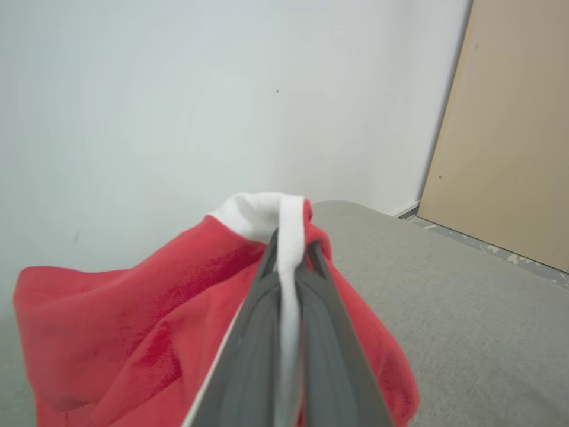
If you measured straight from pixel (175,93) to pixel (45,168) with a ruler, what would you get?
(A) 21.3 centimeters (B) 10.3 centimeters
A
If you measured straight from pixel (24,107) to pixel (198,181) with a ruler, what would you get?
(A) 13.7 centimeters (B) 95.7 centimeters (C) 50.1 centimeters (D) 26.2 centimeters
D
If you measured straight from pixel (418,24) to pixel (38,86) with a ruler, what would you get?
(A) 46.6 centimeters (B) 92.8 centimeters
B
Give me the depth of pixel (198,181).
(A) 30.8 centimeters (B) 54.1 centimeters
B
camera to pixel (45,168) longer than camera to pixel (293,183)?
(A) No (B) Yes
A
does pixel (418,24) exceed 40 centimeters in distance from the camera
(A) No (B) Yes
B
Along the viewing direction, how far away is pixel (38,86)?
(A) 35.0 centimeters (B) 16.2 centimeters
A
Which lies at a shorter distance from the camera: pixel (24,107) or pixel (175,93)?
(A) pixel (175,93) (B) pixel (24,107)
B
